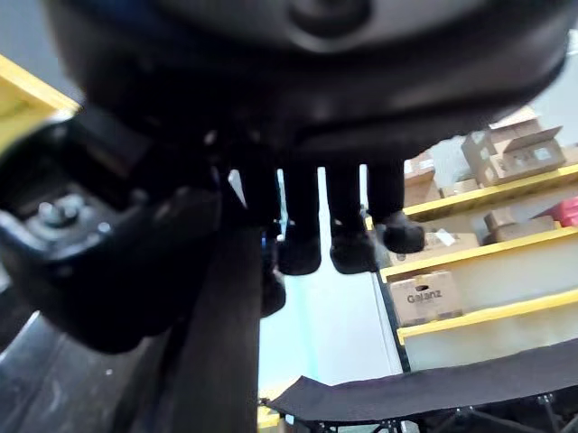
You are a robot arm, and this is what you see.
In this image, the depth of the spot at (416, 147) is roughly 66 mm.
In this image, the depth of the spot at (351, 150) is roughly 65 mm.
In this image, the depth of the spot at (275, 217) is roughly 103 mm.
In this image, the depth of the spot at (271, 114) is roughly 55 mm.
